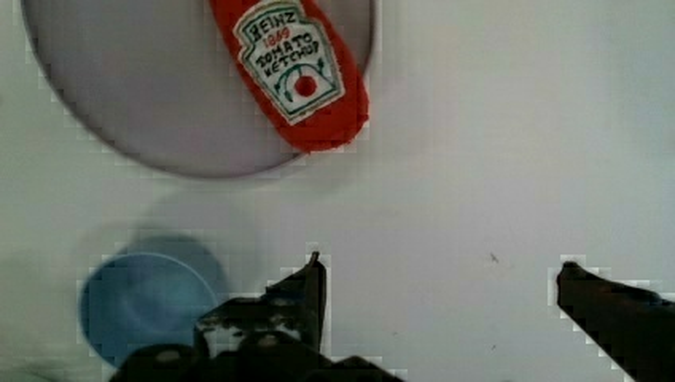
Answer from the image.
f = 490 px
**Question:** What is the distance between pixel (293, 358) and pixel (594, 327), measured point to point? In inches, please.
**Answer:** 3.6 in

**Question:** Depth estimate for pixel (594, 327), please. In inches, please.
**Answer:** 5.5 in

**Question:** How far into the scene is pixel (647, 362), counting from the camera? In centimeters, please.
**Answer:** 12.3 cm

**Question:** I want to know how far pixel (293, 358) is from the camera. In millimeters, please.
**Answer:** 95 mm

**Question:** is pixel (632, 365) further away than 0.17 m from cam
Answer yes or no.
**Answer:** no

